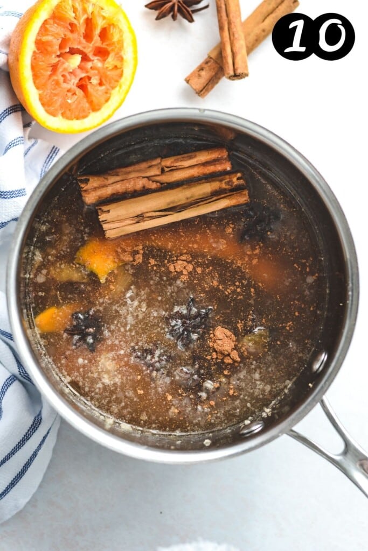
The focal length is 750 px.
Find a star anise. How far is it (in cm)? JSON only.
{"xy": [188, 323], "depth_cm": 41.8}
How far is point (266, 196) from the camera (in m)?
0.426
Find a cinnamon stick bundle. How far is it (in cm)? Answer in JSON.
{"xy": [153, 175], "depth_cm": 41.9}
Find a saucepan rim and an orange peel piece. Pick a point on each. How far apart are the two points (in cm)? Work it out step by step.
Saucepan rim: pixel (147, 121), depth ≈ 39.2 cm
Orange peel piece: pixel (99, 256), depth ≈ 41.4 cm
Offset across the image ≈ 7.5 cm
Depth offset = 41.4 − 39.2 = 2.2 cm
Total distance = √(offset across the image² + depth offset²) = √(7.5² + 2.2²) = 7.8 cm
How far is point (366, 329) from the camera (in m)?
0.457
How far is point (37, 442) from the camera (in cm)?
43.8
